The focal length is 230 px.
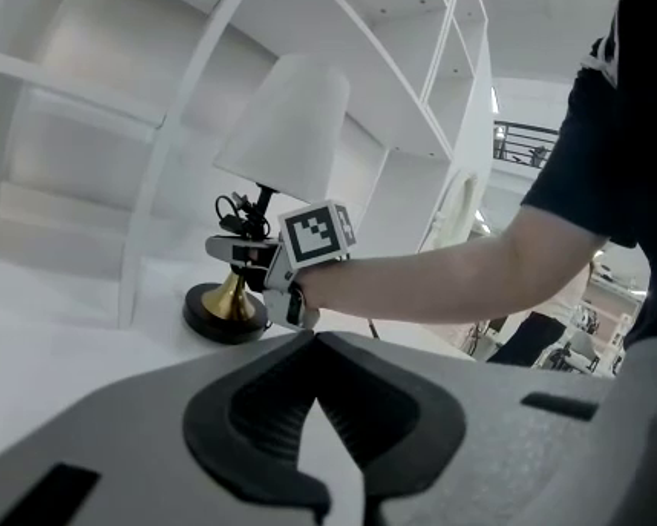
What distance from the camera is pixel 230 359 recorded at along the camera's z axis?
0.083 meters

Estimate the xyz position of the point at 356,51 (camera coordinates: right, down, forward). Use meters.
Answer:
(0.052, -0.355, 0.293)

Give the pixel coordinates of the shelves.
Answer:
(55, 83)

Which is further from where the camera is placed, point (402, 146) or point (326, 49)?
point (402, 146)

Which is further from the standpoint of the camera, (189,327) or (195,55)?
(189,327)

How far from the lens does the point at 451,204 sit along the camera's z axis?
4.268 ft

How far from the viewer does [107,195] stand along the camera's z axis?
1.006 ft

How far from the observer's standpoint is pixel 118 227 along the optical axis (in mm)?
340

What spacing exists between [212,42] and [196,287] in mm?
331

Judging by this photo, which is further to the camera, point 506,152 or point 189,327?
point 506,152

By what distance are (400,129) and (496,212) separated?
437.3 centimetres

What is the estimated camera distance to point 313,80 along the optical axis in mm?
221

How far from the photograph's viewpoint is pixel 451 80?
0.586 metres

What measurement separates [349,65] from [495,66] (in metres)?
4.901

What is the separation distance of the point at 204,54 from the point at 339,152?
0.514 metres

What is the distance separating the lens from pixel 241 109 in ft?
1.310

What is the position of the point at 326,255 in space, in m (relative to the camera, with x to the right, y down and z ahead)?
(-0.002, -0.008, 0.255)

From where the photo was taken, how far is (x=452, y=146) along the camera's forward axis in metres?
0.606

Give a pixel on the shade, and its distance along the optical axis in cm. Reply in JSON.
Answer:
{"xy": [288, 132], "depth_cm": 22.7}
